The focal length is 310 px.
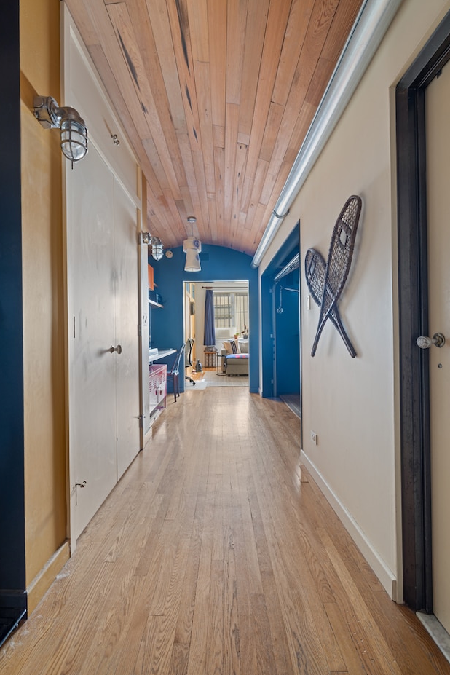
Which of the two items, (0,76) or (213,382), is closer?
(0,76)

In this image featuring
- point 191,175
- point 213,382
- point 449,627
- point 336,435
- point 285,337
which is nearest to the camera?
point 449,627

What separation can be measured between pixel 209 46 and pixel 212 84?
298 millimetres

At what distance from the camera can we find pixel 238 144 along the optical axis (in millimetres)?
2712

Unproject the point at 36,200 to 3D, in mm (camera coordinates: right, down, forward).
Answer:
(-771, -558, 1273)

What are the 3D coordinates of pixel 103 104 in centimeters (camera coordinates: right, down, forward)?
(-81, -155, 207)

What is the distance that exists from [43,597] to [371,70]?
2597 millimetres

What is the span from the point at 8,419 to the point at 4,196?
842 mm

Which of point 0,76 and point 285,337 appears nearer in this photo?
point 0,76

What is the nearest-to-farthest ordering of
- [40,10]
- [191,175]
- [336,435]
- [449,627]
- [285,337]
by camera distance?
[449,627] → [40,10] → [336,435] → [191,175] → [285,337]

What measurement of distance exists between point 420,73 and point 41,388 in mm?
1884

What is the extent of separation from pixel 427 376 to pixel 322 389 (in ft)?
3.29

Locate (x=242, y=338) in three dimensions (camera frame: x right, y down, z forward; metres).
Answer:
(0.51, 0.04, 9.41)

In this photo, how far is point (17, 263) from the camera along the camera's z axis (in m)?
1.18

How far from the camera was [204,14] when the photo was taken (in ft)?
5.27

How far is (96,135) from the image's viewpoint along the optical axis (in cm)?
190

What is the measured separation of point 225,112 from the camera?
2.36m

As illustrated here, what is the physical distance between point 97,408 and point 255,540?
1.14 metres

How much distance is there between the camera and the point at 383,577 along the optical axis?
1.30 metres

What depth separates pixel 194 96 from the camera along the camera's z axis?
2234 mm

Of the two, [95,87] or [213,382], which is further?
[213,382]

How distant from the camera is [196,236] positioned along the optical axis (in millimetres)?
5317

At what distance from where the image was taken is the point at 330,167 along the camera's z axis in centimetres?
193
